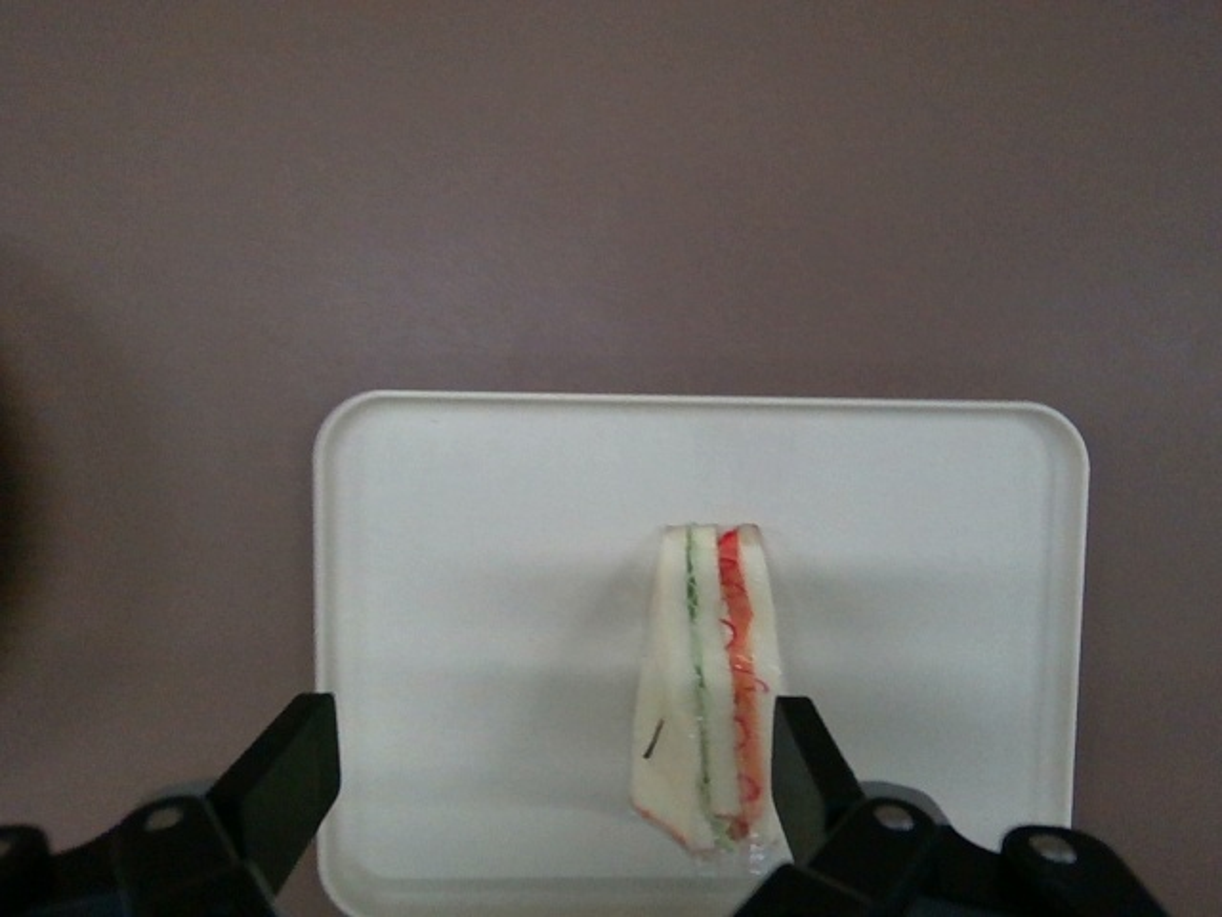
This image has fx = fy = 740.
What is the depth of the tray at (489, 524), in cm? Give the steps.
Physical size ≈ 38.0 cm
Opposite edges: (317, 654), (1077, 654)
Size in the image = 1077 − 317 = 760 px
Depth = focal length × physical size / size in the image = 740 × 38.0 / 760 = 37.0 cm
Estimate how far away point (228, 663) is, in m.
0.365
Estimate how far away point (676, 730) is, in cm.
29.9
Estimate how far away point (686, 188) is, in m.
0.359
